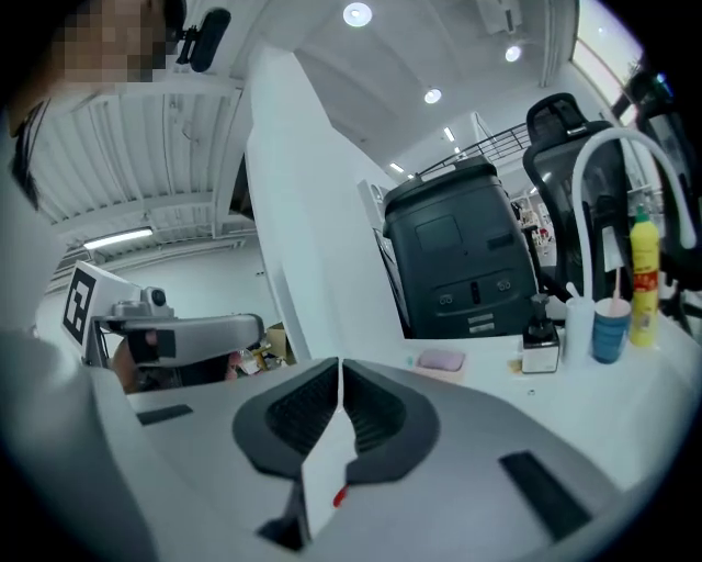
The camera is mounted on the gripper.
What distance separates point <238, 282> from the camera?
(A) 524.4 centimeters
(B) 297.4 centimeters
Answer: (B)
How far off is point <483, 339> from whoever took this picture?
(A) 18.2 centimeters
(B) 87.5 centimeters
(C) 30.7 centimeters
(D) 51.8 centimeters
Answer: (C)
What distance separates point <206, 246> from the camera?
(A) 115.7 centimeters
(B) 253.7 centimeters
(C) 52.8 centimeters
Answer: (B)
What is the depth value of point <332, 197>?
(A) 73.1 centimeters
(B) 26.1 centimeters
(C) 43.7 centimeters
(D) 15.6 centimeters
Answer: (C)
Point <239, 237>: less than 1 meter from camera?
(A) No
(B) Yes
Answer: (A)
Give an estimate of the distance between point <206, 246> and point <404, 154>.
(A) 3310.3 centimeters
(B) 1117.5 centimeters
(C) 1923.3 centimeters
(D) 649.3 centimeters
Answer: (D)
